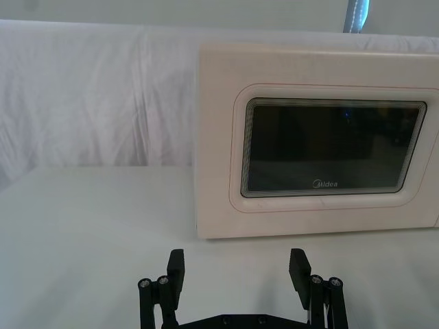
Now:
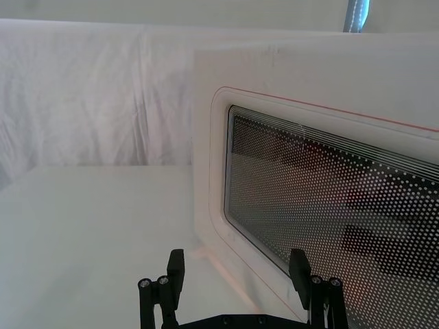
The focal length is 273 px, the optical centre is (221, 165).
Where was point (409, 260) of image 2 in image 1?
moved
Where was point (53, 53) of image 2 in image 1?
[53, 54]
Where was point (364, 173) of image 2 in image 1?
moved
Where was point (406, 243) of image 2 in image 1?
moved
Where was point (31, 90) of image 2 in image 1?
[31, 90]
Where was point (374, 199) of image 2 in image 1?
moved
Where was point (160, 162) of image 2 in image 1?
[160, 162]
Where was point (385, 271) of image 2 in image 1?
moved
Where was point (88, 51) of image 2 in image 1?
[88, 51]
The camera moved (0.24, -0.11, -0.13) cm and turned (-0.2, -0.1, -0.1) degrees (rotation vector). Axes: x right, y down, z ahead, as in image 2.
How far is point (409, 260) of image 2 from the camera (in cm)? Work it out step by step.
Match in image 1: it moved, so can't triangulate
Depth: about 15.2 cm
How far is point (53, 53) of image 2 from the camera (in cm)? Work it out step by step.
Match in image 1: (53, 54)
Lens distortion: small
Without the rotation = (53, 54) rotated by (0.2, 0.1, 0.1) degrees = (54, 53)
Disparity in x = 54 - 53 = 1 px, too small to triangulate
Depth: about 57.2 cm
